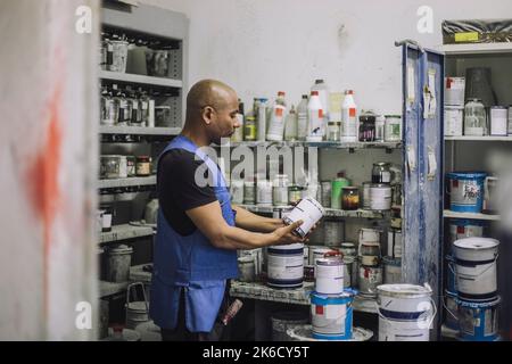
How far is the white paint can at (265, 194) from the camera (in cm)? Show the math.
Opposite edges: (264, 179), (264, 205)
Physical span ≈ 16.5 cm
Span in the image = 205 − 179 = 26 px
Focal length ≈ 660 px
Distance = focal length × physical span ÷ span in the image = 660 × 16.5 ÷ 26 = 418.8 cm
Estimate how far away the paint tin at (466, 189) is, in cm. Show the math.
Opposite edges: (466, 171), (466, 212)
Physical span ≈ 23.3 cm
Span in the image = 212 − 171 = 41 px
Distance = focal length × physical span ÷ span in the image = 660 × 23.3 ÷ 41 = 375.1 cm
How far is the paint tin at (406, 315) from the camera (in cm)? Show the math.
Opposite edges: (377, 312), (436, 312)
Physical span ≈ 27.6 cm
Span in the image = 436 − 377 = 59 px
Distance = focal length × physical span ÷ span in the image = 660 × 27.6 ÷ 59 = 308.7 cm
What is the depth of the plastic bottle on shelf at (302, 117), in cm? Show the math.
Opposite edges: (302, 94), (301, 140)
Physical span ≈ 29.2 cm
Span in the image = √((302 − 301)² + (140 − 94)²) = 46 px
Distance = focal length × physical span ÷ span in the image = 660 × 29.2 ÷ 46 = 419.0 cm
